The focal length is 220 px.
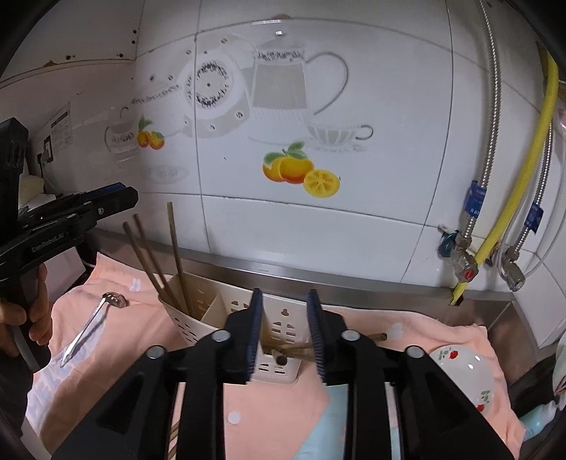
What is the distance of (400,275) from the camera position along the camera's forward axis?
12.22 inches

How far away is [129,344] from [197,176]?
0.331 meters

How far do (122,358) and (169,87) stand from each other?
0.455 metres

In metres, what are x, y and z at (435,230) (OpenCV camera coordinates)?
(0.221, -0.014, 0.258)

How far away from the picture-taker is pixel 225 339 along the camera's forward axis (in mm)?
78

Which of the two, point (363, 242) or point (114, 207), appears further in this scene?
point (363, 242)

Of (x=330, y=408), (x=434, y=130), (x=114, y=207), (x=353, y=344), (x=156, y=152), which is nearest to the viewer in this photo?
(x=353, y=344)

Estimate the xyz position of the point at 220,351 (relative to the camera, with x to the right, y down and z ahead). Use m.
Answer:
(-0.023, 0.042, 0.073)

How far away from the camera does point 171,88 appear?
0.223 meters

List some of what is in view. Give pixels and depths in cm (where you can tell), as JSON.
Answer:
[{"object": "beige utensil caddy", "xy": [224, 314]}, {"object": "slotted spoon", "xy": [94, 318]}, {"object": "pink cloth", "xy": [425, 328], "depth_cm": 30.2}]

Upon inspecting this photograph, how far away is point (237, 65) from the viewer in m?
0.198

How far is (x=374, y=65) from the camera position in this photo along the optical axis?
16.8cm

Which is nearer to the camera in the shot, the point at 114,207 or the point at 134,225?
the point at 114,207

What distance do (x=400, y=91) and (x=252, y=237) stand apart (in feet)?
0.951

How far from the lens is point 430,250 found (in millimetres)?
276

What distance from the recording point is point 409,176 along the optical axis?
23.1 centimetres

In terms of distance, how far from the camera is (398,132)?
0.207m

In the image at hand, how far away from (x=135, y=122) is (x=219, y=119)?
16.7 centimetres
